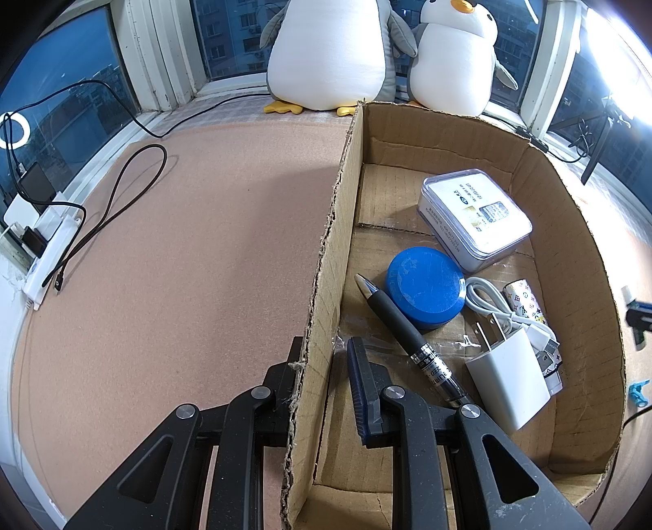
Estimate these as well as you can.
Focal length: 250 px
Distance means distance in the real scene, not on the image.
distance between the spot at pixel (438, 378) and the spot at pixel (521, 220) - 129mm
dist the spot at pixel (397, 283) to the spot at pixel (146, 313) - 171mm
the spot at pixel (357, 127) camera depth - 154mm
farther object (the spot at pixel (438, 378) | the spot at pixel (129, 327)) - the spot at pixel (129, 327)
closest to lens, the spot at pixel (151, 235) or the spot at pixel (521, 220) - the spot at pixel (521, 220)
camera depth of the spot at pixel (146, 313) - 146mm
depth of the spot at pixel (397, 283) - 132mm
